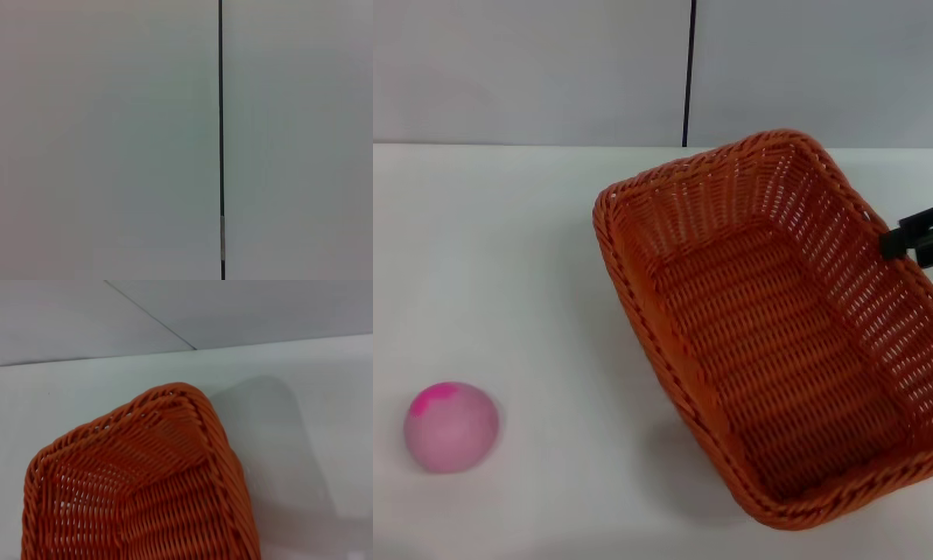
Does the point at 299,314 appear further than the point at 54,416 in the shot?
No

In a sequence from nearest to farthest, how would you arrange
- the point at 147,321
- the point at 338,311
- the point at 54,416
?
1. the point at 338,311
2. the point at 147,321
3. the point at 54,416

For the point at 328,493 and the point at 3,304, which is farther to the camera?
the point at 3,304

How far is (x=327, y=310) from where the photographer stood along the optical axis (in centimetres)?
26.1

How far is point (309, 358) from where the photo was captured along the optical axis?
12.18 inches

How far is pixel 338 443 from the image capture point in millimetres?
281

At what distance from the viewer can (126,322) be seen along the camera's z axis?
34.7 centimetres

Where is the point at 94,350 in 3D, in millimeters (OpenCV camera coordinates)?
(-123, -90, 454)

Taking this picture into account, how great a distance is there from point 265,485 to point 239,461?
0.032 meters

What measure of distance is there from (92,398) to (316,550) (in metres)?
0.326

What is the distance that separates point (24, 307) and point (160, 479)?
0.738 feet

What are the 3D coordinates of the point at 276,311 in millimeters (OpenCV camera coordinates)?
(67, -85, 275)

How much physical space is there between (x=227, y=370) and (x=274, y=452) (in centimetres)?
9.8

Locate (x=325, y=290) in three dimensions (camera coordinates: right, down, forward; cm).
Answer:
(9.1, -8.7, 23.9)

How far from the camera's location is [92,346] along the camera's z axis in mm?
437

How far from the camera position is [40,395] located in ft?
1.800

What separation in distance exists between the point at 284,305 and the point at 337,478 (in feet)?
0.451

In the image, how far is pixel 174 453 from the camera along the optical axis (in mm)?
345

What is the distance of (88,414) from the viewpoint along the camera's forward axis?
1.513 ft

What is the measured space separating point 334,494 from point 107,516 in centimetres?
22.5

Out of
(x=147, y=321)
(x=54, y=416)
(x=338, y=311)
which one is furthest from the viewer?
(x=54, y=416)

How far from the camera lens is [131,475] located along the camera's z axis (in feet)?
1.221
